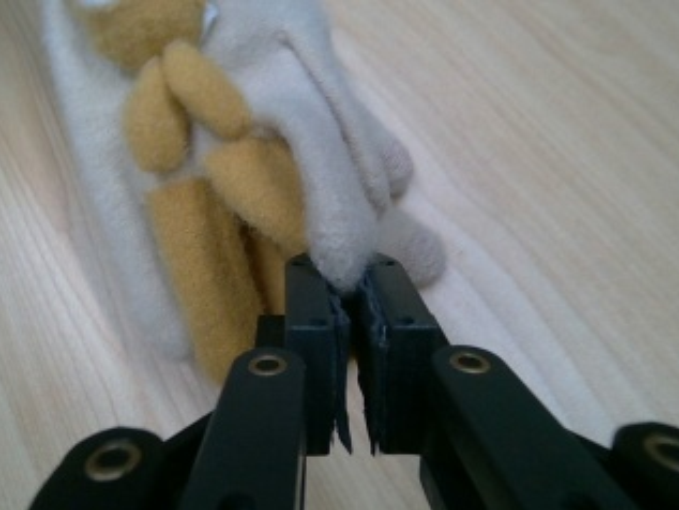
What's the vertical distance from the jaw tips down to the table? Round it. 5 cm
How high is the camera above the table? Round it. 16 cm
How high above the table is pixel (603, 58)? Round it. 0 cm
